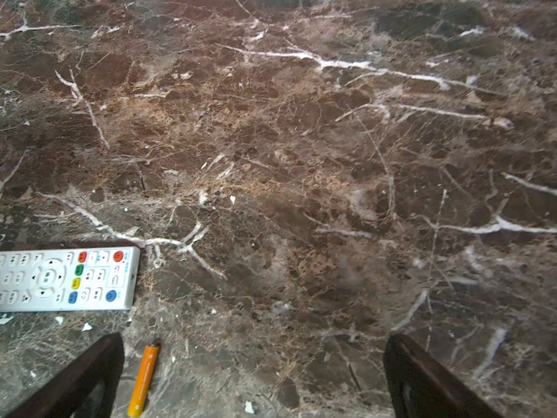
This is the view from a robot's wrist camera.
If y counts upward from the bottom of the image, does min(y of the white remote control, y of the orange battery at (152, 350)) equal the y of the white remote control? no
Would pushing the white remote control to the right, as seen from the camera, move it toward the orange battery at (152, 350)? yes
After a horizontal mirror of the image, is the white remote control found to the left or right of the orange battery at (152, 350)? right
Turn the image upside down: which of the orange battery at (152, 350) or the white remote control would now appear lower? the white remote control
